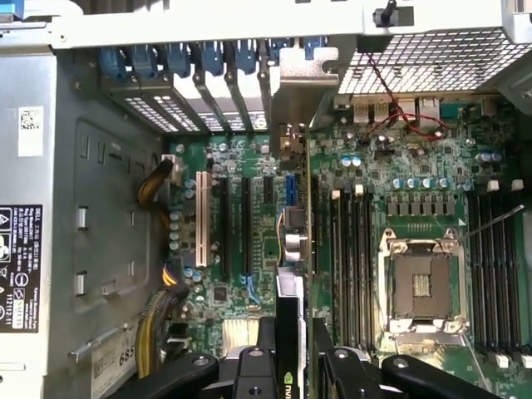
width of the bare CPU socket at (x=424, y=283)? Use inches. 1.9 in.
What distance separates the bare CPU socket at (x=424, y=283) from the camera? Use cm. 29.2 cm.
